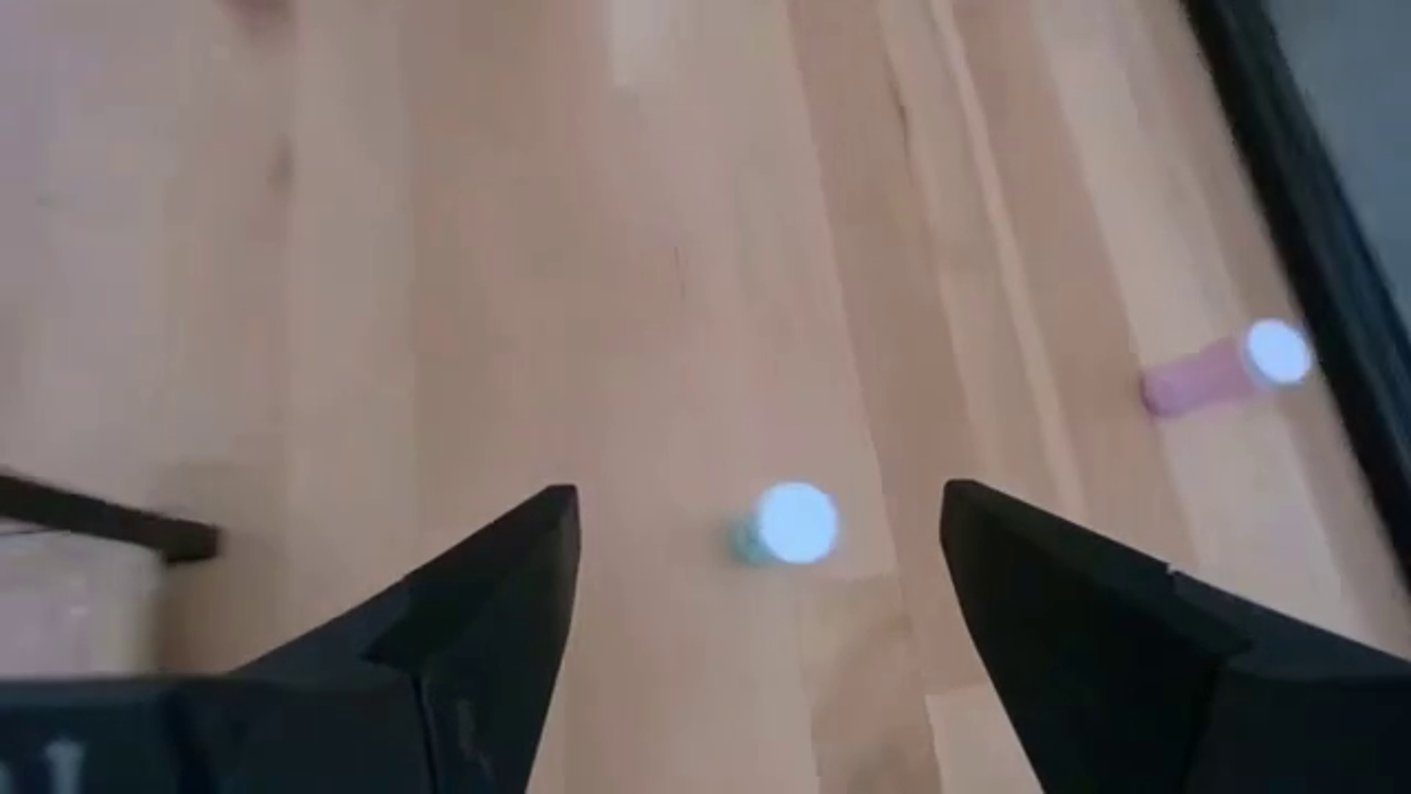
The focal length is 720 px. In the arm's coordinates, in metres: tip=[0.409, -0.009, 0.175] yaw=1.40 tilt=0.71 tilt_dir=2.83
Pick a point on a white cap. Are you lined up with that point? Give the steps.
White cap: at (788, 526)
Spot straight below the gripper: (675, 597)
Error right in the picture ≈ 0.031 m
Error up in the picture ≈ 0.020 m
Picture right, in the arm's axes = (cos(yaw), sin(yaw)) = (cos(1.40), sin(1.40)) = (0.170, 0.985)
Picture up, in the arm's axes = (-sin(yaw), cos(yaw)) = (-0.985, 0.170)
Move = error right · picture right + error up · picture up = 0.031 · (0.170, 0.985) + 0.020 · (-0.985, 0.170) = (-0.014, 0.034) m
Target = tip + move = (0.409, -0.009) + (-0.014, 0.034) = (0.395, 0.025) m
Length of the move = √((-0.014)² + 0.034²) = 0.037 m
Lined up (within 0.02 m)? 0.037 ≥ 0.02, so no
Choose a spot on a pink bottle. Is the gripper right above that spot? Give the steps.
Pink bottle: at (1224, 369)
Spot straight below the gripper: (675, 597)
Error right in the picture ≈ 0.226 m
Error up in the picture ≈ 0.093 m
Picture right, in the arm's axes = (cos(yaw), sin(yaw)) = (cos(1.40), sin(1.40)) = (0.170, 0.985)
Picture up, in the arm's axes = (-sin(yaw), cos(yaw)) = (-0.985, 0.170)
Move = error right · picture right + error up · picture up = 0.226 · (0.170, 0.985) + 0.093 · (-0.985, 0.170) = (-0.053, 0.238) m
Target = tip + move = (0.409, -0.009) + (-0.053, 0.238) = (0.356, 0.229) m
Length of the move = √((-0.053)² + 0.238²) = 0.244 m
Lined up (within 0.02 m)? 0.244 ≥ 0.02, so no
